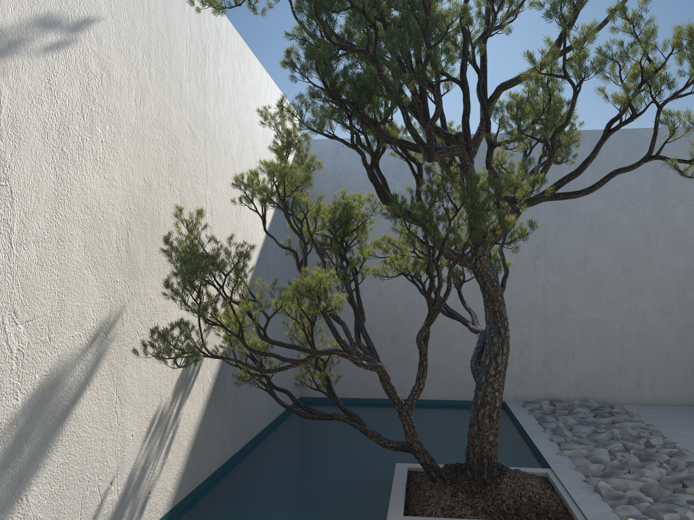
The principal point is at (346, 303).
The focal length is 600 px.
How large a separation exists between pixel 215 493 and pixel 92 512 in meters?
1.20

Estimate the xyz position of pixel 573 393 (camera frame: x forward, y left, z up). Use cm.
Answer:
(609, -230, -91)

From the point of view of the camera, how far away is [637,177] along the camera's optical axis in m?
5.96

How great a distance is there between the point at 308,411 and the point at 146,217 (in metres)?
1.47

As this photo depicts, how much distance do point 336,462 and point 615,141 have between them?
428 centimetres

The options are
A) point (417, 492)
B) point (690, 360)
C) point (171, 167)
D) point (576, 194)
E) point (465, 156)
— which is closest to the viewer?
point (576, 194)

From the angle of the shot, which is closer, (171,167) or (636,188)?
(171,167)

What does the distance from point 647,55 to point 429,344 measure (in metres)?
4.17

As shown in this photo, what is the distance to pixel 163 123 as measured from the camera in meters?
3.07

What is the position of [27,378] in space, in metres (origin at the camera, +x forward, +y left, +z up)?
(2.02, 1.08, -0.25)

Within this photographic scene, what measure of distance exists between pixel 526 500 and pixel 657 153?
1.86 metres

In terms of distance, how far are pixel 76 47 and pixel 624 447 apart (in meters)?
4.22

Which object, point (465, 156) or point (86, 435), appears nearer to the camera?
point (86, 435)

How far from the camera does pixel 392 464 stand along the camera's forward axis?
13.5 feet

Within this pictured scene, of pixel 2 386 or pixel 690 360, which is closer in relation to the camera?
pixel 2 386

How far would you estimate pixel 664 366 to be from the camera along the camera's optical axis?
19.6 feet

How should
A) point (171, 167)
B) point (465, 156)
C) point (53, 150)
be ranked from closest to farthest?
point (53, 150)
point (465, 156)
point (171, 167)

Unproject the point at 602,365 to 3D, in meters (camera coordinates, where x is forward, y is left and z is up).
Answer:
(6.05, -2.58, -0.63)

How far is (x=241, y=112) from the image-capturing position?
4.37 m

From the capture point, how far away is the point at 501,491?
127 inches

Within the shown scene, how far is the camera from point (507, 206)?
2.52m

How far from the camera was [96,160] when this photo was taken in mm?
2447

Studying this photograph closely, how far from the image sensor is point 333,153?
6349 millimetres
